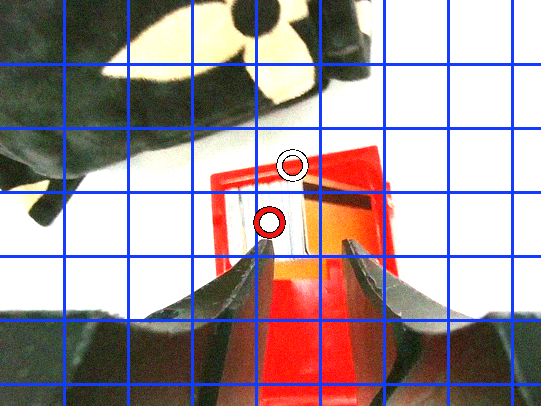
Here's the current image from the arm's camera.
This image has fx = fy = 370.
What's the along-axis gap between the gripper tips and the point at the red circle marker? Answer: 2.6 inches.
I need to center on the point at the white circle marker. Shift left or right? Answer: Left.
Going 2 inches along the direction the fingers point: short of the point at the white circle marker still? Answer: Yes.
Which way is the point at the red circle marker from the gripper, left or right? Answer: Left.
